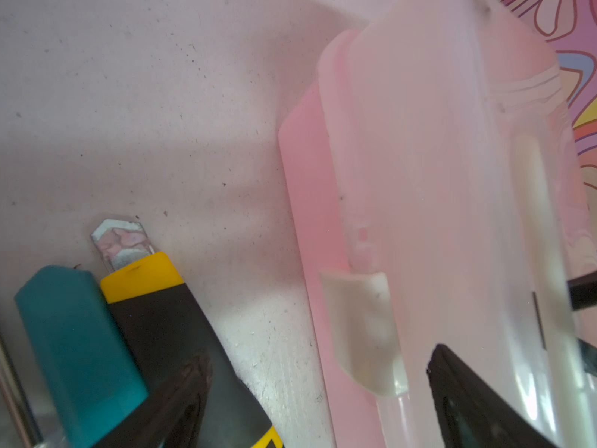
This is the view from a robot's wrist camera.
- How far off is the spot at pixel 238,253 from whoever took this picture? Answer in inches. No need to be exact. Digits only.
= 6
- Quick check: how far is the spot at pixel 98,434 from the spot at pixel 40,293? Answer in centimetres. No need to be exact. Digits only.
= 6
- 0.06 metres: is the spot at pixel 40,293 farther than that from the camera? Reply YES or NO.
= YES
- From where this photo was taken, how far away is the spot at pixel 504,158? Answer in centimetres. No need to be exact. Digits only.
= 8
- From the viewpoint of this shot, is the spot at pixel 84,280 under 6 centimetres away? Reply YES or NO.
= NO
